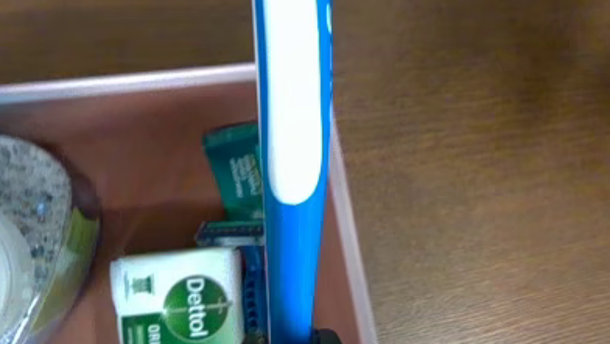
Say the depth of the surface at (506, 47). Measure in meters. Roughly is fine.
~0.32 m.
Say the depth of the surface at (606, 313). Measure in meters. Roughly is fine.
~0.31 m.
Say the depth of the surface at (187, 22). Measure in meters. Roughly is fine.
~0.27 m.
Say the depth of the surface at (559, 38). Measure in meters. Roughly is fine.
~0.33 m.
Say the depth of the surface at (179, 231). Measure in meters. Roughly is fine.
~0.25 m.
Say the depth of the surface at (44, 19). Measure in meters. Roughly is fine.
~0.25 m.
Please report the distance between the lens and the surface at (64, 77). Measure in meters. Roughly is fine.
~0.25 m.
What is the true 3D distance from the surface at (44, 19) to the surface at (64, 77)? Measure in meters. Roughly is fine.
~0.03 m.
